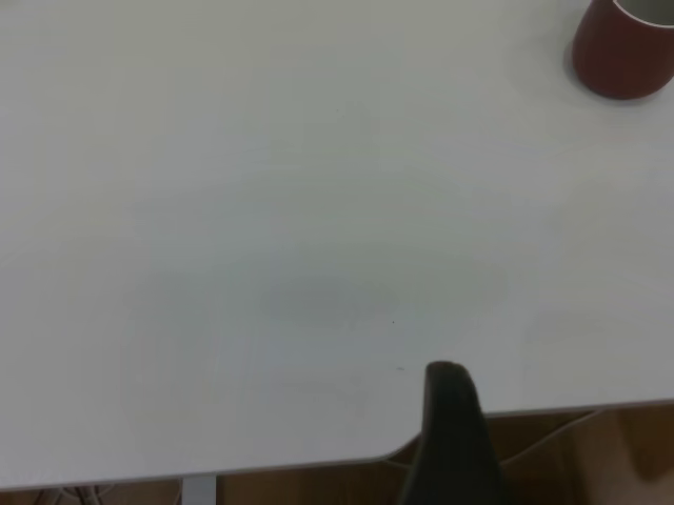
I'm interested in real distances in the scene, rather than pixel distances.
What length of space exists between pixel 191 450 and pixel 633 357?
31.8 cm

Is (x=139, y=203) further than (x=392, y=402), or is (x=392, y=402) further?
(x=139, y=203)

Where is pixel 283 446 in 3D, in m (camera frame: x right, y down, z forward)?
(-0.042, 0.129, 0.445)

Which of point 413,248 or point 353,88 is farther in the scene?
point 353,88

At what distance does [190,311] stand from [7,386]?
0.135m

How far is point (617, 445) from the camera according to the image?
121.3 cm

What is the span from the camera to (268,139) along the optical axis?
543 millimetres

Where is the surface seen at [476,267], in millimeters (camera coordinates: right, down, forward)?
(102, 6, 495)

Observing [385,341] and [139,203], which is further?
[139,203]

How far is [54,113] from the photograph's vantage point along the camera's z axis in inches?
21.86

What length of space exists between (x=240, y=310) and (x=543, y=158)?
275 millimetres

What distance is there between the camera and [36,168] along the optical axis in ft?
1.750

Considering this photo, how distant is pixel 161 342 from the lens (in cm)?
47.5

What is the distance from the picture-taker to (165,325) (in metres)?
0.480

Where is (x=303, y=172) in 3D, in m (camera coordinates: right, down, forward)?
(-0.033, -0.073, 0.530)

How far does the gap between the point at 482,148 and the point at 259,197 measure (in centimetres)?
18.9

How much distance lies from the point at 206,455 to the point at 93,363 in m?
0.108

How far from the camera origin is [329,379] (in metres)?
0.463

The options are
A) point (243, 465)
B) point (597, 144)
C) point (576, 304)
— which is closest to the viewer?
point (243, 465)

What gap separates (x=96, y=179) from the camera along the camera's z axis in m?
0.529

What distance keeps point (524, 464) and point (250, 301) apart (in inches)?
35.48

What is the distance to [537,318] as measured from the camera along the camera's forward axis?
479mm

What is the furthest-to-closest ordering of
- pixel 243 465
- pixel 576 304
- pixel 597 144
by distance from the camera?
pixel 597 144 > pixel 576 304 > pixel 243 465
